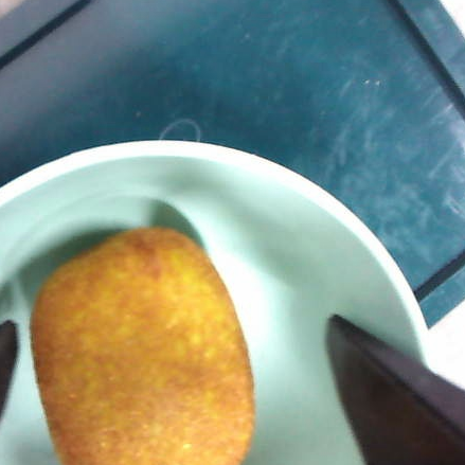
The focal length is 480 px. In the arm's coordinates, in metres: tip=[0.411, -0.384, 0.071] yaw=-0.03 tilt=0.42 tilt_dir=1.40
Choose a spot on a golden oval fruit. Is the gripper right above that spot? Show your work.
Golden oval fruit: pixel (143, 350)
Going straight down, the gripper lands at: (178, 331)
Error right in the picture ~ -0.009 m
Error up in the picture ~ -0.002 m
Picture right, in the arm's axes = (cos(yaw), sin(yaw)) = (cos(-0.03), sin(-0.03)) = (1.000, -0.030)
Picture up, in the arm's axes = (-sin(yaw), cos(yaw)) = (0.030, 1.000)
Move = error right * picture right + error up * picture up = -0.009 * (1.000, -0.030) + (-0.002) * (0.030, 1.000) = (-0.009, -0.002) m
New position = tip + move = (0.411, -0.384) + (-0.009, -0.002) = (0.402, -0.386) m
Distance to move = sqrt((-0.009)**2 + (-0.002)**2) = 0.009 m
Lined up (within 0.02 m)? 0.009 < 0.02, so yes
